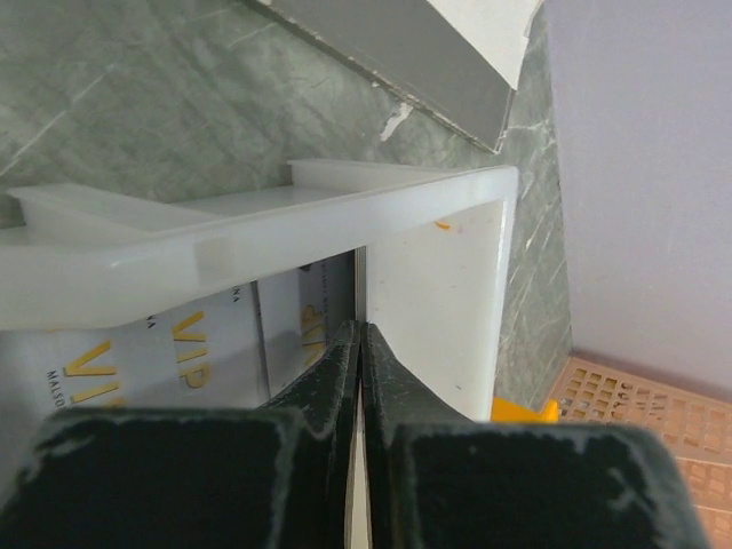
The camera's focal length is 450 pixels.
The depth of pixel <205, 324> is 14.9 centimetres.
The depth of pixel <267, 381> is 17.4 centimetres.
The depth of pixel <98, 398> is 12.8 centimetres.
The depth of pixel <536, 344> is 53.6 centimetres.
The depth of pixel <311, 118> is 18.2 centimetres.
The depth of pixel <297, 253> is 9.6 centimetres.
